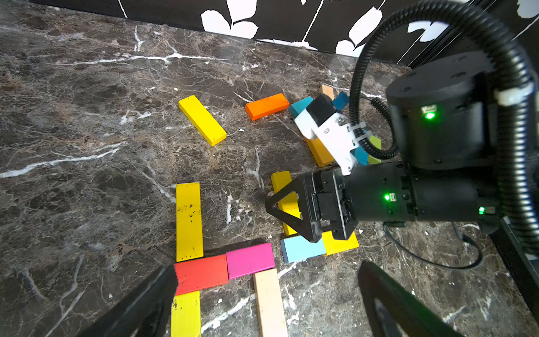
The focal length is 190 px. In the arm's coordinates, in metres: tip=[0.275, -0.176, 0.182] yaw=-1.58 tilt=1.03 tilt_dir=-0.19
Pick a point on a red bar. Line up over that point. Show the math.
Red bar: at (203, 273)
Spot straight below the gripper: (227, 277)
Gap right in the picture: about -0.028 m
Gap up in the picture: about 0.005 m
Picture right, in the arm's axes = (cos(yaw), sin(yaw)) = (cos(-1.58), sin(-1.58)) = (-0.009, -1.000)
Picture up, in the arm's axes = (-sin(yaw), cos(yaw)) = (1.000, -0.009)
Move = gap right * picture right + gap up * picture up = -0.028 * (-0.009, -1.000) + 0.005 * (1.000, -0.009) = (0.005, 0.028) m
New position = tip + move = (0.275, -0.176) + (0.005, 0.028) = (0.280, -0.148) m
Distance to move = sqrt(0.005^2 + 0.028^2) = 0.028 m
Lined up to begin with (within 0.02 m)? 0.028 >= 0.02, so no
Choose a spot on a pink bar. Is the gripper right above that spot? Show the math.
Pink bar: at (249, 260)
Spot straight below the gripper: (227, 277)
Gap right in the picture: about 0.027 m
Gap up in the picture: about 0.018 m
Picture right, in the arm's axes = (cos(yaw), sin(yaw)) = (cos(-1.58), sin(-1.58)) = (-0.009, -1.000)
Picture up, in the arm's axes = (-sin(yaw), cos(yaw)) = (1.000, -0.009)
Move = gap right * picture right + gap up * picture up = 0.027 * (-0.009, -1.000) + 0.018 * (1.000, -0.009) = (0.018, -0.027) m
New position = tip + move = (0.275, -0.176) + (0.018, -0.027) = (0.293, -0.203) m
Distance to move = sqrt(0.018^2 + (-0.027)^2) = 0.032 m
Lined up (within 0.02 m)? 0.032 >= 0.02, so no
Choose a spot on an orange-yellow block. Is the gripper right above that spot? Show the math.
Orange-yellow block: at (261, 108)
Spot straight below the gripper: (227, 277)
Gap right in the picture: about 0.038 m
Gap up in the picture: about 0.262 m
Picture right, in the arm's axes = (cos(yaw), sin(yaw)) = (cos(-1.58), sin(-1.58)) = (-0.009, -1.000)
Picture up, in the arm's axes = (-sin(yaw), cos(yaw)) = (1.000, -0.009)
Move = gap right * picture right + gap up * picture up = 0.038 * (-0.009, -1.000) + 0.262 * (1.000, -0.009) = (0.262, -0.040) m
New position = tip + move = (0.275, -0.176) + (0.262, -0.040) = (0.537, -0.216) m
Distance to move = sqrt(0.262^2 + (-0.040)^2) = 0.265 m
Lined up (within 0.02 m)? 0.265 >= 0.02, so no
